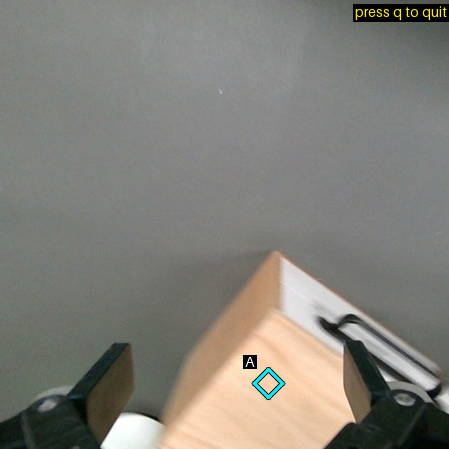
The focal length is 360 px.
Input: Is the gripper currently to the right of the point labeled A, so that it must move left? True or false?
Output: false
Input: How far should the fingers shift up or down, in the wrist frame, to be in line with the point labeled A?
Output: down 13 cm
